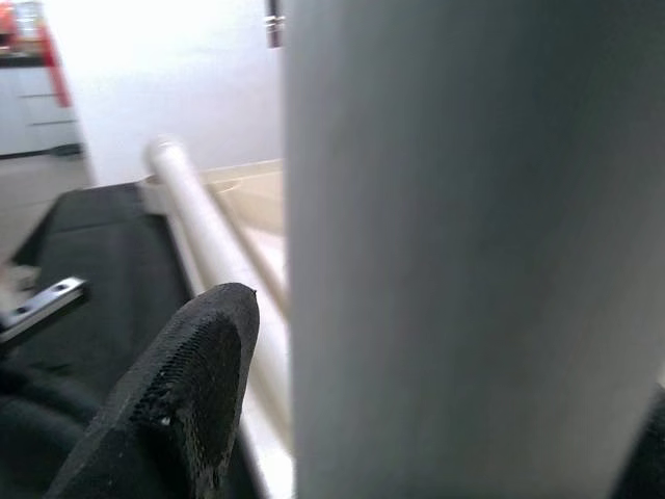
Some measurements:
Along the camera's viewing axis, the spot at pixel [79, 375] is 282 mm out.
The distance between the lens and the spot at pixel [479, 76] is 51 mm.
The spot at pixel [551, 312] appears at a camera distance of 49 mm.
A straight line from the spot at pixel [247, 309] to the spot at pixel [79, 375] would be 256 mm long.
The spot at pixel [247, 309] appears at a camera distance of 89 mm.
